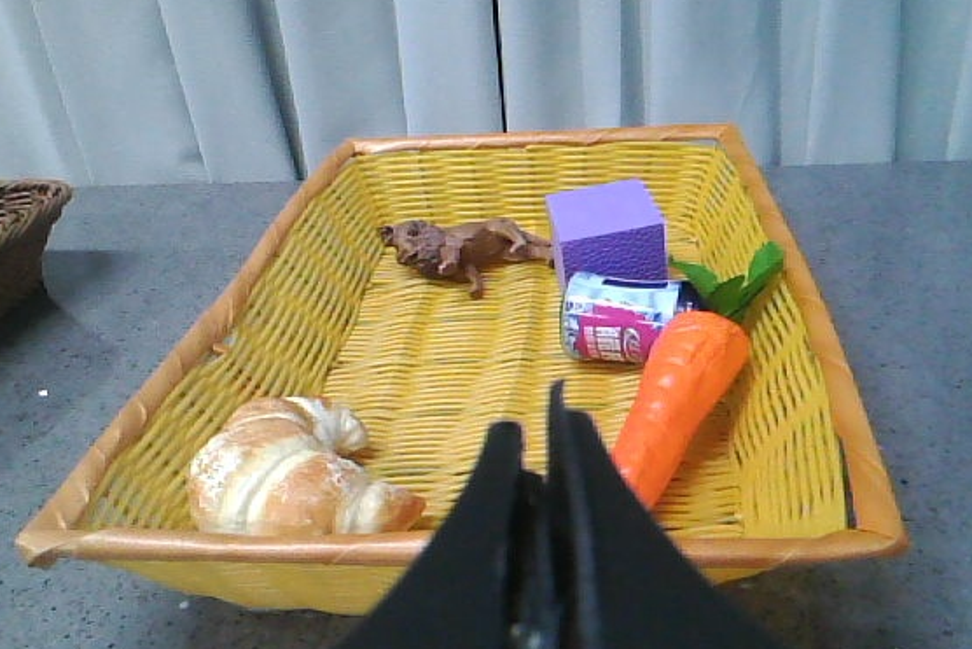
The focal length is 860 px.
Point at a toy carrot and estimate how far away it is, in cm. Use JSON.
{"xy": [700, 350], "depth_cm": 38.2}
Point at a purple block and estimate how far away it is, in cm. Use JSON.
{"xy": [607, 228], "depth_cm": 47.8}
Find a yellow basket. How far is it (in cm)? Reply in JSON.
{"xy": [782, 481], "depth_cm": 33.6}
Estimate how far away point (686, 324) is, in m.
0.394
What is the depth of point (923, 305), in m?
0.520
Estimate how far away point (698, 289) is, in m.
0.416
